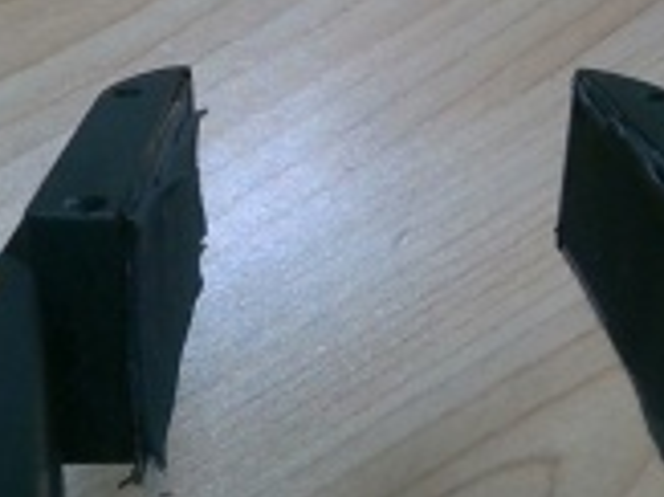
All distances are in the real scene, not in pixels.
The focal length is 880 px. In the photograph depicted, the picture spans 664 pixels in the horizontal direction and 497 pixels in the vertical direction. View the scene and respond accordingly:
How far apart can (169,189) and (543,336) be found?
0.08m

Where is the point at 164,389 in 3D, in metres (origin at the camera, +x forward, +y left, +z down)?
(0.090, 0.017, 0.014)

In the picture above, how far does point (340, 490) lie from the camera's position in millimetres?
130

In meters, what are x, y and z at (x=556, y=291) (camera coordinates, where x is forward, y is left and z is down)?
(0.151, -0.038, 0.007)

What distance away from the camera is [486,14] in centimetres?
17.2

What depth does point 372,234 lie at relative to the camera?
0.482ft

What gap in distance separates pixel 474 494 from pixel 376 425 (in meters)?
0.02

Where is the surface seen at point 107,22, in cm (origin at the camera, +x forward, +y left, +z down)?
(15.0, 3.9, -4.0)

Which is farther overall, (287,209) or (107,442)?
(287,209)

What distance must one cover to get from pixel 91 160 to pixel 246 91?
0.07 meters

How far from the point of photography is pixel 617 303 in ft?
0.32

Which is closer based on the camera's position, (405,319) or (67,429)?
(67,429)

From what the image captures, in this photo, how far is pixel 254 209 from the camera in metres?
0.14

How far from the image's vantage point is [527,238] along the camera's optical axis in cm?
15.4

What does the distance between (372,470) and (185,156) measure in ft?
0.19

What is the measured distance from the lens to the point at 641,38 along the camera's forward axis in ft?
0.59

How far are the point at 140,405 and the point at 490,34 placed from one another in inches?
4.53

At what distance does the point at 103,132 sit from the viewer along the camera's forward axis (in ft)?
0.30

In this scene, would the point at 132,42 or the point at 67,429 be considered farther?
the point at 132,42

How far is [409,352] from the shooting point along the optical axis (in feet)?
0.46

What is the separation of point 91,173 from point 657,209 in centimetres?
5.4
